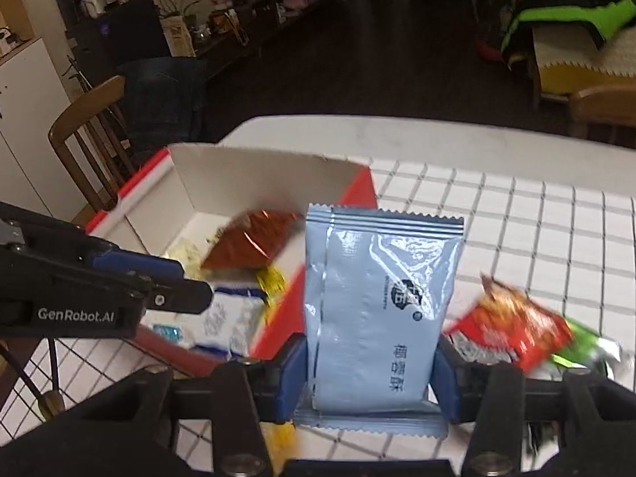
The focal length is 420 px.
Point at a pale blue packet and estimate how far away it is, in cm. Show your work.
Location: (379, 271)
Edges: (373, 413), (386, 211)
Size in pixels = √((386 - 373)² + (413 - 211)²) = 202 px
Actual size ≈ 6.8 cm
Distance from the camera = focal length · actual size / size in pixels = 420 · 6.8 / 202 = 14.1 cm
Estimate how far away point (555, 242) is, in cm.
41.8
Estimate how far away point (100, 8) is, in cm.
166.9
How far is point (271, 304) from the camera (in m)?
0.400
